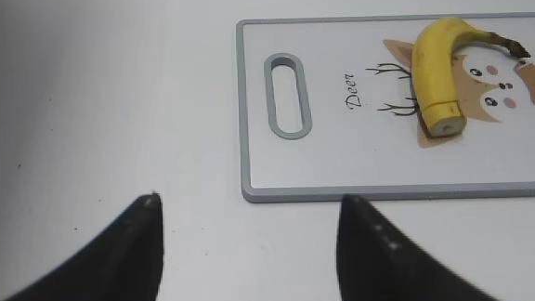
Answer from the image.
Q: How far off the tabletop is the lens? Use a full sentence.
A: The camera is 34.7cm above the tabletop.
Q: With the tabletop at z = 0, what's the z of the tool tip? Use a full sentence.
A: The fingertips are 23.4cm off the tabletop.
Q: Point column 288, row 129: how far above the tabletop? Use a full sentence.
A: Point column 288, row 129 is 0.0cm above the tabletop.
